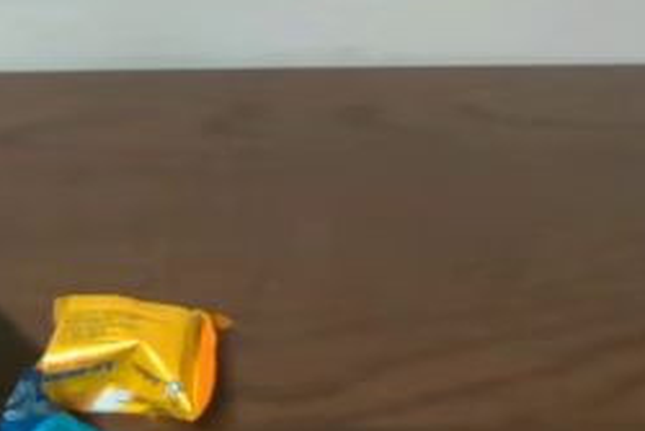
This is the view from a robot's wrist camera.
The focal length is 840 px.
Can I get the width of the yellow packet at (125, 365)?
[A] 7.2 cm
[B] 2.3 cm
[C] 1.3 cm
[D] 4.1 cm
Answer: [D]
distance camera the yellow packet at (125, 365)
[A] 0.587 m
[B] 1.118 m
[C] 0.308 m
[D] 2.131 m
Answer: [C]
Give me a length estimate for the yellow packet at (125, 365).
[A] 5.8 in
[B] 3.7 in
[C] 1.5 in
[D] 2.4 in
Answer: [D]
